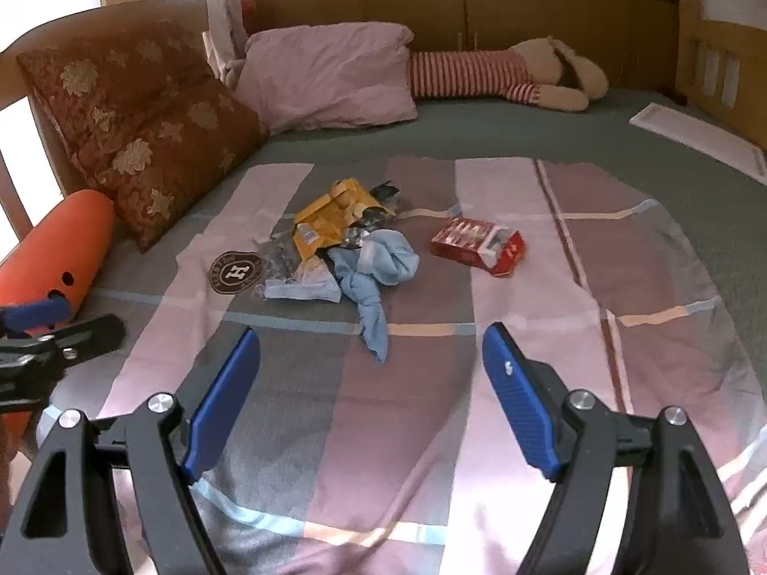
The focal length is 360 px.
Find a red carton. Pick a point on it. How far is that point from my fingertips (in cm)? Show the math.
Where the fingertips would meet: at (377, 336), depth ≈ 12.9 cm
Red carton: at (496, 249), depth ≈ 38.3 cm
Forward = object depth − fingertip depth = 38.3 − 12.9 = 25.4 cm
Right of the fingertips ≈ 13.5 cm
Down from the fingertips ≈ -2.4 cm
Distance = √(forward² + right² + down²) = √(25.4² + 13.5² + (-2.4)²) = 28.9 cm
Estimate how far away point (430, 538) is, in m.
0.180
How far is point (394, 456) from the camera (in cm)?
23.8
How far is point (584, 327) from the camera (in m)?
0.306
